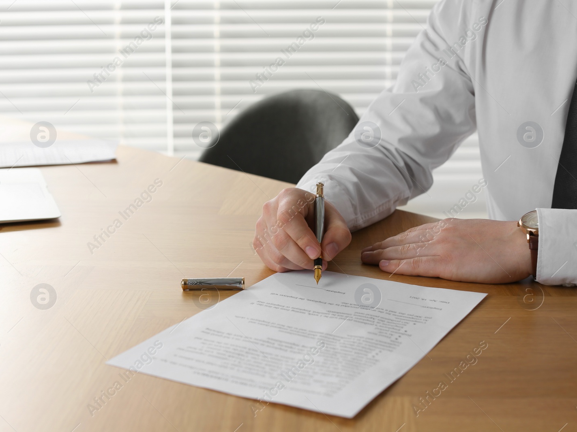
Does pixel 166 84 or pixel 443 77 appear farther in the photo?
pixel 166 84

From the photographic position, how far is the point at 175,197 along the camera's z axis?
3.78ft

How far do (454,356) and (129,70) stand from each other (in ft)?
7.15

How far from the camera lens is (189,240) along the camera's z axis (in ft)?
3.01

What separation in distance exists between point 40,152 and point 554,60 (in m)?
1.28

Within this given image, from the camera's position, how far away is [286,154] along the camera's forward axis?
166cm

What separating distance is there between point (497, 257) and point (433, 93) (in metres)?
0.51

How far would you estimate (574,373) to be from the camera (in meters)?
0.54

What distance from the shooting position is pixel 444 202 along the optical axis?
243 cm

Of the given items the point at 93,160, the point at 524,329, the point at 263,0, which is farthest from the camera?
the point at 263,0

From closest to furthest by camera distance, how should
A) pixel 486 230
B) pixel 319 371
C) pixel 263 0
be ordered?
pixel 319 371 → pixel 486 230 → pixel 263 0

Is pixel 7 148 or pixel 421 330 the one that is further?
pixel 7 148

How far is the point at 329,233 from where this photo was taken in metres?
0.80

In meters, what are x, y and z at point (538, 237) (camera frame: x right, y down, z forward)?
(0.36, 0.03, 0.74)

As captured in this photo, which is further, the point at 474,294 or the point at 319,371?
the point at 474,294

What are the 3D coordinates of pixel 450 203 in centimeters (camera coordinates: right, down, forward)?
(75, -6, 243)

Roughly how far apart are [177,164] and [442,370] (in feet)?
3.31

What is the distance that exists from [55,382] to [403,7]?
2.21 meters

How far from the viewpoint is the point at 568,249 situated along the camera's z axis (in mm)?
733

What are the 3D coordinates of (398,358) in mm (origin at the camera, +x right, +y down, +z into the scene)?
(118, 153, 559)

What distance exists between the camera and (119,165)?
1.39m

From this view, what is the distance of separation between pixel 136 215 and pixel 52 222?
155mm

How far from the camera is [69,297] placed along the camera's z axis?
72 centimetres
